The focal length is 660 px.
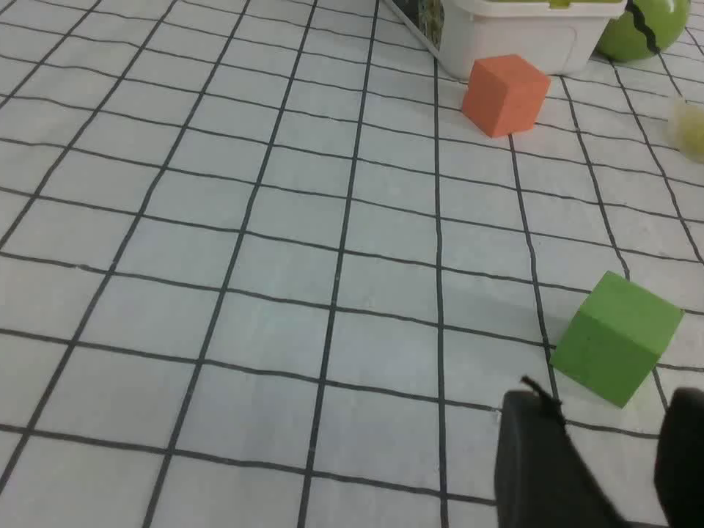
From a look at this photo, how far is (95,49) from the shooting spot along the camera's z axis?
0.429m

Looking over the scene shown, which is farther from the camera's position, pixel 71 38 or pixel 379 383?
pixel 71 38

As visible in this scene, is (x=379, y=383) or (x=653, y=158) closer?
(x=379, y=383)

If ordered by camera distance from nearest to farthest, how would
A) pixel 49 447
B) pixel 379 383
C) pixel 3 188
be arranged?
pixel 49 447 → pixel 379 383 → pixel 3 188

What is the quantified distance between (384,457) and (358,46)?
0.350 metres

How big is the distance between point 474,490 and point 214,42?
354 mm

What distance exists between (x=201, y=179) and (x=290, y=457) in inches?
6.79

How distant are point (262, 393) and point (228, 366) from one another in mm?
19

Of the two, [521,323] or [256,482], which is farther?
[521,323]

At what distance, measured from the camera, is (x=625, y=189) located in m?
0.414

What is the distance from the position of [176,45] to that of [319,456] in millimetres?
322

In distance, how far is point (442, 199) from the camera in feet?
1.227

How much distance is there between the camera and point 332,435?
0.244 metres

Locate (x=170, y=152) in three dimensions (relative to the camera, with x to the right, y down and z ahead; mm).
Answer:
(-99, -61, 363)

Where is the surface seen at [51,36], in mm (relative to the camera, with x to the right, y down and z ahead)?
(-195, -148, 433)

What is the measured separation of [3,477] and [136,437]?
1.63 inches

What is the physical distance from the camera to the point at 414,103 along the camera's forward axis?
45.0 cm

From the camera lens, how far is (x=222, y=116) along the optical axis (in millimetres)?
398

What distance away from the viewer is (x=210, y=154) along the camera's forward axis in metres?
0.368

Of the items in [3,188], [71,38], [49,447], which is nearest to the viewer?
[49,447]

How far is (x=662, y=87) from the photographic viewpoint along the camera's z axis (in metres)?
0.546

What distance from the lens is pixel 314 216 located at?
13.52 inches

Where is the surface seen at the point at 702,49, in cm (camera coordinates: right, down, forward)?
(32.9, -20.2, 62.9)
